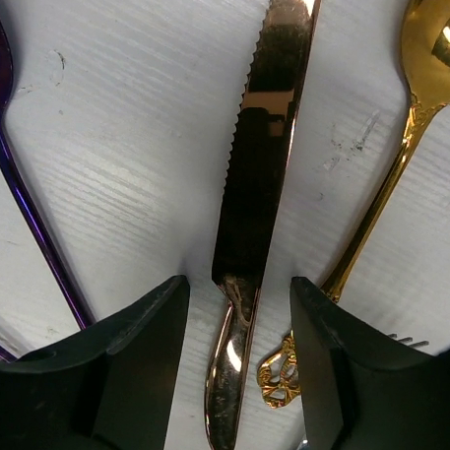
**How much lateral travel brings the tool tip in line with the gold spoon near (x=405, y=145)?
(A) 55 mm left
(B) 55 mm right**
B

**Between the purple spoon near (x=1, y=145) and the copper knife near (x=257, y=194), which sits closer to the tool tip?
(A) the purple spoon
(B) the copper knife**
B

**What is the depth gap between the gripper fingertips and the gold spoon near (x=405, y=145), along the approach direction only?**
22 mm

